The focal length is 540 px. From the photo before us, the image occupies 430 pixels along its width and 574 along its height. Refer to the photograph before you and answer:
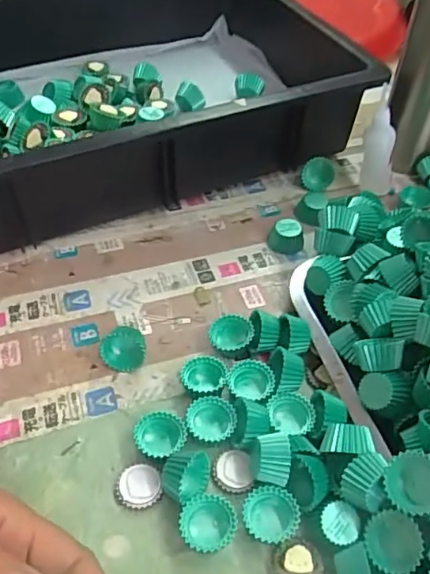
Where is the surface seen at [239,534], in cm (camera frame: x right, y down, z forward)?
(1.5, 14.5, 30.8)

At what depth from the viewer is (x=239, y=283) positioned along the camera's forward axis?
447 millimetres

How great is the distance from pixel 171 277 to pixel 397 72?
276 millimetres

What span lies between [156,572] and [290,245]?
0.922 feet

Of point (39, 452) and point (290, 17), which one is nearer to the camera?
point (39, 452)

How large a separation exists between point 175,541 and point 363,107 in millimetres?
531

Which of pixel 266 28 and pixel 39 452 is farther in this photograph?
pixel 266 28

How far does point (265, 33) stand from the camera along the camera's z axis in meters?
0.69

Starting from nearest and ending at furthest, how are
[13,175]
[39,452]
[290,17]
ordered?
[39,452] < [13,175] < [290,17]

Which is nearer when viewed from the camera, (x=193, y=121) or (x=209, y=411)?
(x=209, y=411)

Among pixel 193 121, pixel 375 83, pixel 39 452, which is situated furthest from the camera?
pixel 375 83

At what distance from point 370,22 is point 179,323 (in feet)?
1.92

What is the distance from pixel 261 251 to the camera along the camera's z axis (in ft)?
1.55

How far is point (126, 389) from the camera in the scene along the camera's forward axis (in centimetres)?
37.6

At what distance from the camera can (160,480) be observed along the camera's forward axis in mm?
317

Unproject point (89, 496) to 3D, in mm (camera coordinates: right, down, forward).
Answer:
(-76, 127, 322)

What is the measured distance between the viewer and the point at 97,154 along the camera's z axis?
0.40 meters

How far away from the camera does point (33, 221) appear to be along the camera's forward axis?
433mm

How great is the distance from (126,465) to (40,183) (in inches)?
8.30

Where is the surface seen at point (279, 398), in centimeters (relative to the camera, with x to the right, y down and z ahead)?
(4.4, 7.5, 35.9)

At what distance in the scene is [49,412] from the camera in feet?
1.19

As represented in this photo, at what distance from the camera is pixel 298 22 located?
2.057 ft

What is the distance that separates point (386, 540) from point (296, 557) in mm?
51
